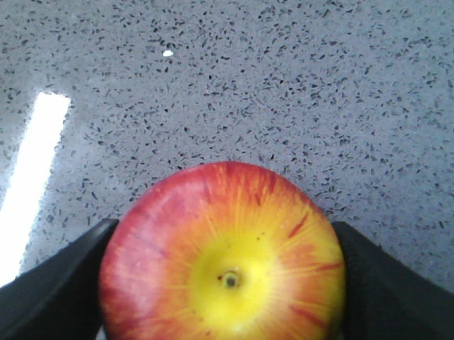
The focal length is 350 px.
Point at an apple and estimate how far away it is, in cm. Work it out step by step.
Location: (223, 253)
Edge pixels: (106, 250), (340, 250)
Apparent size = 340 − 106 = 234 px
True size ≈ 6.2 cm
Distance = focal length × true size / apparent size = 350 × 6.2 / 234 = 9.3 cm
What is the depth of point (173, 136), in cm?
16.1
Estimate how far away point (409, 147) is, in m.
0.167
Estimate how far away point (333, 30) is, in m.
0.177
